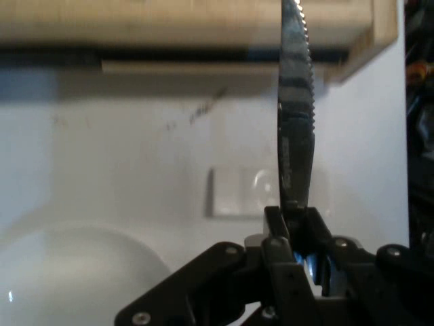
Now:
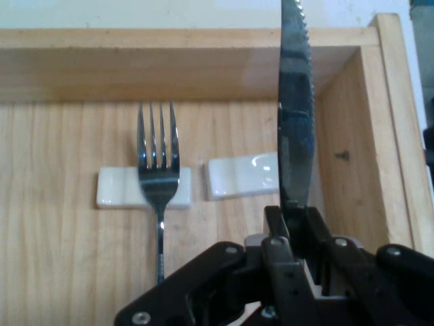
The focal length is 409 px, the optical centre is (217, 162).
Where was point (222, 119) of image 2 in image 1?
out of view
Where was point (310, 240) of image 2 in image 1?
on the gripper
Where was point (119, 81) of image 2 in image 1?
out of view
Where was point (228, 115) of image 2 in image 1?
out of view
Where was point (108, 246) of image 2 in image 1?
out of view
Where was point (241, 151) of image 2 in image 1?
out of view
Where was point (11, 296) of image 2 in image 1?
out of view
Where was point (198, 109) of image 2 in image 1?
out of view
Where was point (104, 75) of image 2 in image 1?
out of view
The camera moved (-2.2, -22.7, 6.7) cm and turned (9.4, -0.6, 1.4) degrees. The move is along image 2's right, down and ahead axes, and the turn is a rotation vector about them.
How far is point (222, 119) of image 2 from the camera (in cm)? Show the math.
In image 1: out of view, so can't triangulate
Depth ≈ 37.3 cm
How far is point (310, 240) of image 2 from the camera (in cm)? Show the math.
In image 1: it moves with the camera, so can't triangulate
Depth ≈ 15.8 cm
